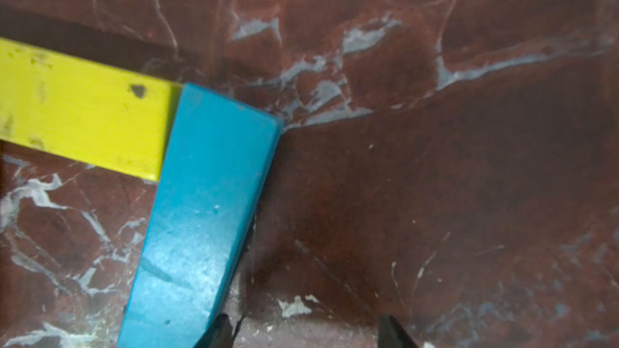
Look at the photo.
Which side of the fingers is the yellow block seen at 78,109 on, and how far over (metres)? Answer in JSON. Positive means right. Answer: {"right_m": -0.068}
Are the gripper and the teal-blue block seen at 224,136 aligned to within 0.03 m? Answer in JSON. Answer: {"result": false}
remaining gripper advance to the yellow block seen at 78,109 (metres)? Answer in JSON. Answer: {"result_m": 0.018}
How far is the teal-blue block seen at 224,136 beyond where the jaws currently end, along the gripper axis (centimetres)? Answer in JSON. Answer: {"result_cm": 1.2}
